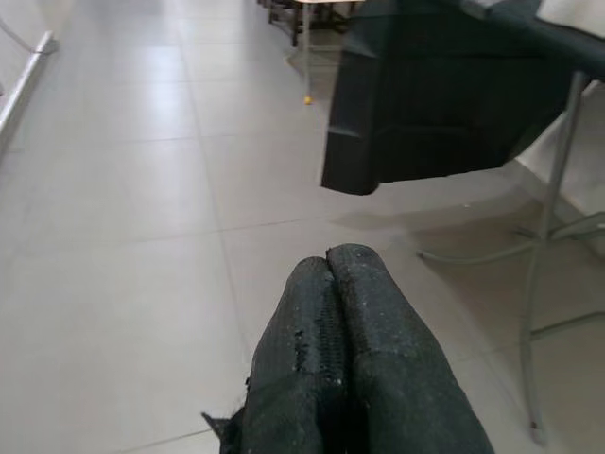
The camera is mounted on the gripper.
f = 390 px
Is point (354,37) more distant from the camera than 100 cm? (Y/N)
N.
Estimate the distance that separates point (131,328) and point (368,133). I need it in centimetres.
68.8 cm or so.
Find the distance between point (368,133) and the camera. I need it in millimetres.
Approximately 864 mm.
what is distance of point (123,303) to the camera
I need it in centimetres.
I'd say 90.1 cm.
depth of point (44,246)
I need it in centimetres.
Looks like 97.8 cm.
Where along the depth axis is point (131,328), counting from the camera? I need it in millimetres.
It's about 862 mm away.
